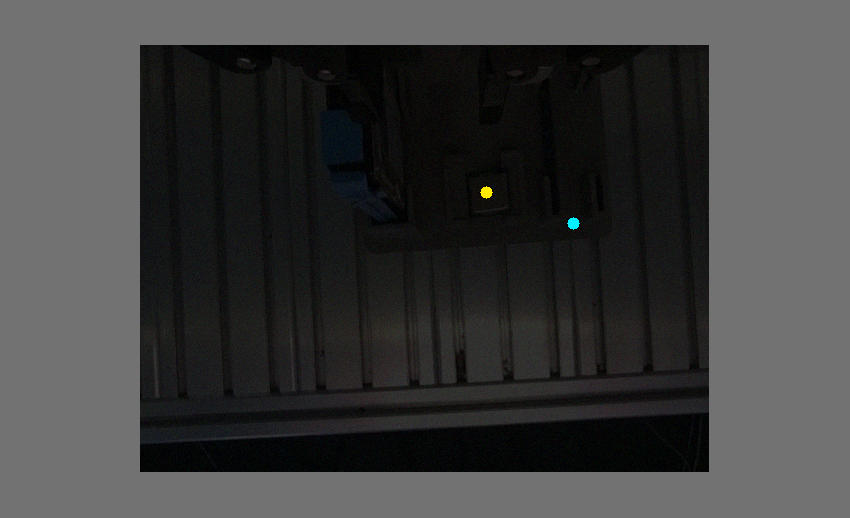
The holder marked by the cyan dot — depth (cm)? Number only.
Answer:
35.9
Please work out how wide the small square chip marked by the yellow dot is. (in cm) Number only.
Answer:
3.2
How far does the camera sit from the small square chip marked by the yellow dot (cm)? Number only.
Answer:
35.1
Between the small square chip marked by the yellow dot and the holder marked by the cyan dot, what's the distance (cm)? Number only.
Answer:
7.7
